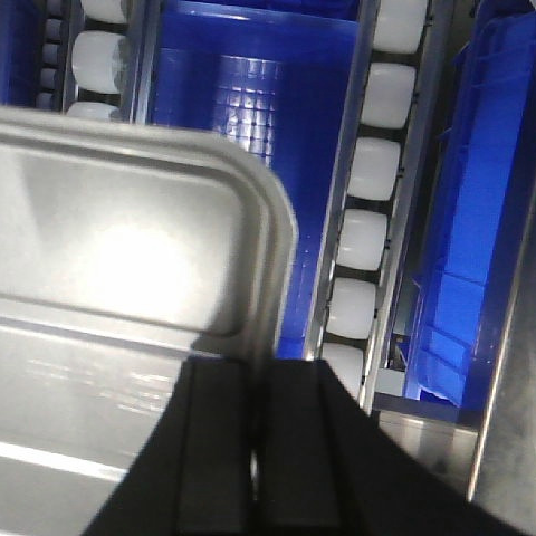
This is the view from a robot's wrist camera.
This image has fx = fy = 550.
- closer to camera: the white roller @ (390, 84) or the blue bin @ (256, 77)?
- It's the white roller.
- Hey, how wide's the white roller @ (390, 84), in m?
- Best guess: 0.022 m.
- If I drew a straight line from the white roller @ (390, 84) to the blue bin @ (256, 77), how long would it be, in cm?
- 57.5 cm
